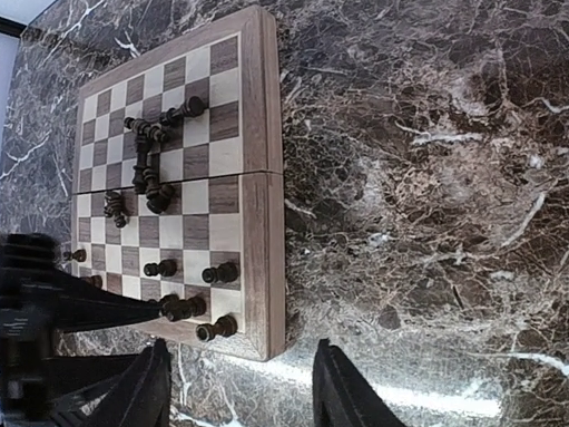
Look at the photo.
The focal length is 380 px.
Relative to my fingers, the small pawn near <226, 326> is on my left.
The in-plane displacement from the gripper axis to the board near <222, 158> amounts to 2 cm to the left and 4 cm down.
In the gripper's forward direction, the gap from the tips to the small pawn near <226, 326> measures 13 cm.
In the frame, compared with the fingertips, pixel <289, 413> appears lower.
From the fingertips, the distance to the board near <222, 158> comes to 22 cm.
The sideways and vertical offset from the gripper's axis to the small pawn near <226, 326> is 1 cm to the left and 14 cm down.
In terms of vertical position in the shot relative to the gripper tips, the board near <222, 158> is further up.
